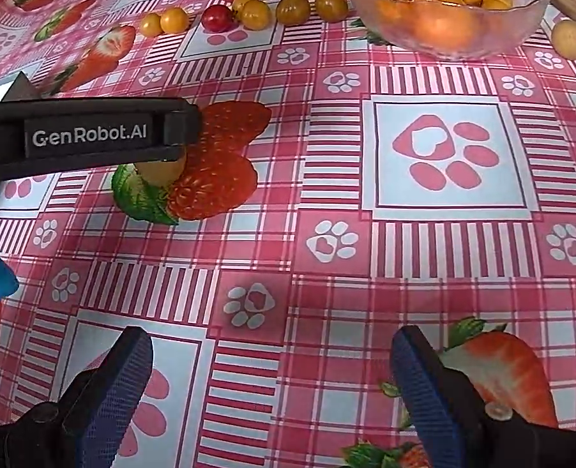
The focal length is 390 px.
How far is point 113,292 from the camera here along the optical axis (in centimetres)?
16.0

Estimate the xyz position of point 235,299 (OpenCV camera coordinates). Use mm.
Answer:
(-20, 25, 148)

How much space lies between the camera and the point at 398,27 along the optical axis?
169 millimetres

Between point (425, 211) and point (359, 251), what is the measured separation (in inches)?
1.25

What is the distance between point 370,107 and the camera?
18.2cm

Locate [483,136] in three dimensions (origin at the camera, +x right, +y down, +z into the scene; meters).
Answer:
(0.090, -0.044, 0.161)

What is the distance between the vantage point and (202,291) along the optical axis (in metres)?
0.15

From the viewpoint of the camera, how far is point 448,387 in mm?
82

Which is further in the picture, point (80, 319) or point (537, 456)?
point (80, 319)

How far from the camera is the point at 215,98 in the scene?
0.688 feet

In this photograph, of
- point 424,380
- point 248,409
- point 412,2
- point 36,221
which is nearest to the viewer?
point 424,380

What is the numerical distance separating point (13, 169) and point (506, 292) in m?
0.16

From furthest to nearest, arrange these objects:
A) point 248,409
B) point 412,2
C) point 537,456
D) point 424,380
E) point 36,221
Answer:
1. point 36,221
2. point 412,2
3. point 248,409
4. point 424,380
5. point 537,456

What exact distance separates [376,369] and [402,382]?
2.1cm

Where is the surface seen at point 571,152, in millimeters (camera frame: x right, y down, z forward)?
(134, -38, 146)

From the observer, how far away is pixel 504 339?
119mm

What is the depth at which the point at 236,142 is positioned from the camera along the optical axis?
18.9 centimetres

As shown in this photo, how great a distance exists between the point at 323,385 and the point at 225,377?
3.5 centimetres

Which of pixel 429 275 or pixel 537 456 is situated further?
pixel 429 275

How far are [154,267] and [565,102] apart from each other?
221 mm

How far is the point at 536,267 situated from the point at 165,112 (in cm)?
14.1

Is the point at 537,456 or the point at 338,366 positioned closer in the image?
the point at 537,456

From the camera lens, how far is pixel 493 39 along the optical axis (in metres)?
0.15
